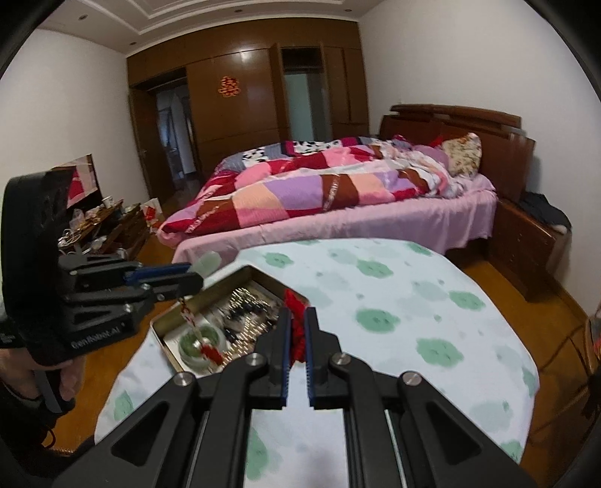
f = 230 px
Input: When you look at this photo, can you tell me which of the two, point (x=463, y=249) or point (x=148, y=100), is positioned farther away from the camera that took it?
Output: Point (x=148, y=100).
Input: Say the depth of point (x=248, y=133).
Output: 2863 millimeters.
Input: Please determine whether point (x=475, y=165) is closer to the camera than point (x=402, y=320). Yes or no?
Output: No.
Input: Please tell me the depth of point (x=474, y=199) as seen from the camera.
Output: 1035 millimeters.
